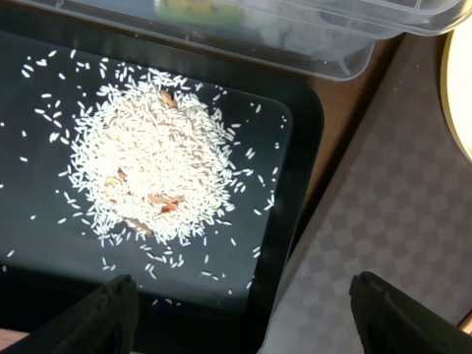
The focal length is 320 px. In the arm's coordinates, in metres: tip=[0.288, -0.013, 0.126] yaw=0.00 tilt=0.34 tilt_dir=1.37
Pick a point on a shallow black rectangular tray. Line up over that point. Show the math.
Shallow black rectangular tray: pixel (11, 300)
Where the gripper would land: (228, 201)
Offset right in the picture ~ -0.150 m
Offset up in the picture ~ -0.068 m
Picture right, in the arm's axes = (cos(yaw), sin(yaw)) = (cos(0.00), sin(0.00)) = (1.000, 0.000)
Picture up, in the arm's axes = (-sin(yaw), cos(yaw)) = (0.000, 1.000)
Move = offset right * picture right + offset up * picture up = -0.150 * (1.000, 0.000) + (-0.068) * (0.000, 1.000) = (-0.150, -0.068) m
New position = tip + move = (0.288, -0.013) + (-0.150, -0.068) = (0.138, -0.081) m
Distance to move = sqrt((-0.150)**2 + (-0.068)**2) = 0.165 m
Lined up before the move (within 0.02 m)? 0.165 >= 0.02, so no
